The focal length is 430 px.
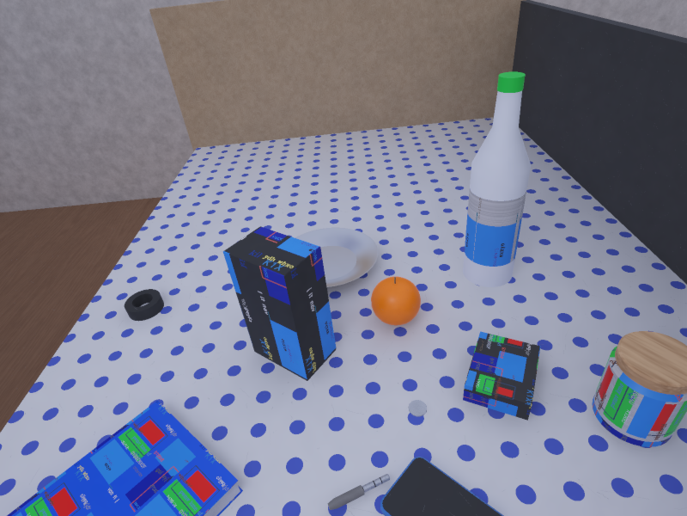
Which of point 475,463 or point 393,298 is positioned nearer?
point 475,463

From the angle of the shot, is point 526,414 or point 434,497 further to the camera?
point 526,414

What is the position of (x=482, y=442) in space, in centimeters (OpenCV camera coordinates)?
(14.9, 19.8, 46.1)

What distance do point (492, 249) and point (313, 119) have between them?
2.659 feet

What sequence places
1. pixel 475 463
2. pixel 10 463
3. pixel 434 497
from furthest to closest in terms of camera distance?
1. pixel 10 463
2. pixel 475 463
3. pixel 434 497

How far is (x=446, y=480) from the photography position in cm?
42.4

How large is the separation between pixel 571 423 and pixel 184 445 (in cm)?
42.4

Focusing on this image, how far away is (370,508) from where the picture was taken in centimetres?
41.7

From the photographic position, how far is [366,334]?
0.605 meters

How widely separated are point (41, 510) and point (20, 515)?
0.79 inches

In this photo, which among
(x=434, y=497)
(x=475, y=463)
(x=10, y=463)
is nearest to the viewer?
(x=434, y=497)

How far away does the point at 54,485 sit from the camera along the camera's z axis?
0.445 meters

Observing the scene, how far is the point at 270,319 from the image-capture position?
0.518m

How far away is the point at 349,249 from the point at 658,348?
47.5cm

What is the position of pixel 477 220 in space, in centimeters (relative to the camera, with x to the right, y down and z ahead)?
(19.0, -5.3, 61.0)

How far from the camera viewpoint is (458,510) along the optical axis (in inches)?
15.78

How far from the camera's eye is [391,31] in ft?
3.710

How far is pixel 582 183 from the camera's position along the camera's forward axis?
88.3 centimetres

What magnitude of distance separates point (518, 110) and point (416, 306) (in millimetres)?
280

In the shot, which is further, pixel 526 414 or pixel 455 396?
pixel 455 396

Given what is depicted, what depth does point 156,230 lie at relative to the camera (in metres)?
0.910

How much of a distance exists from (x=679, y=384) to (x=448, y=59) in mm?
1028

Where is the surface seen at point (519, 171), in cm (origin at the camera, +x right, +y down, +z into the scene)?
(22.8, -11.2, 55.4)
